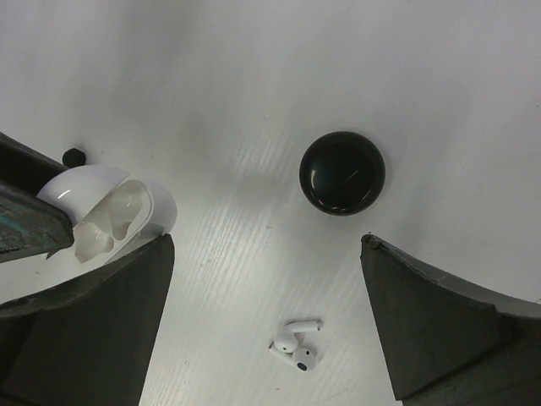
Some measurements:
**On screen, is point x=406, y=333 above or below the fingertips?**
In the frame, point x=406, y=333 is below the fingertips.

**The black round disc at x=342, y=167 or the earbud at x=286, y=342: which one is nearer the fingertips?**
Of the black round disc at x=342, y=167 and the earbud at x=286, y=342, the one closer to the gripper's fingertips is the black round disc.

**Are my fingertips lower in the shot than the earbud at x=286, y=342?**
No.

